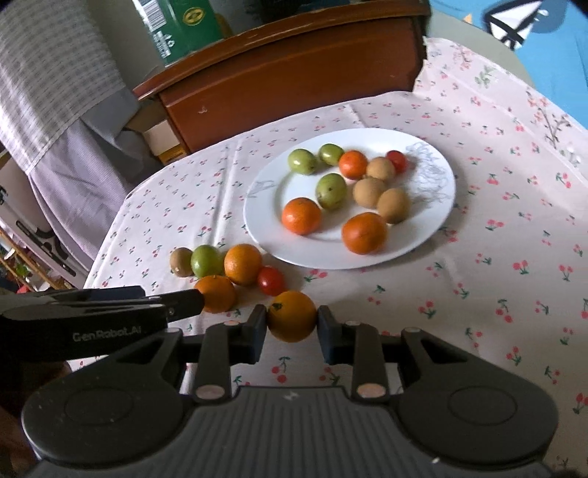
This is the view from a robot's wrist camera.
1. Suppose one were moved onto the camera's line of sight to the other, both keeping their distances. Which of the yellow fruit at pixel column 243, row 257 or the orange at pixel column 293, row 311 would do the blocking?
the orange
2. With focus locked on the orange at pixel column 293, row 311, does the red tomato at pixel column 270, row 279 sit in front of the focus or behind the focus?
behind the focus
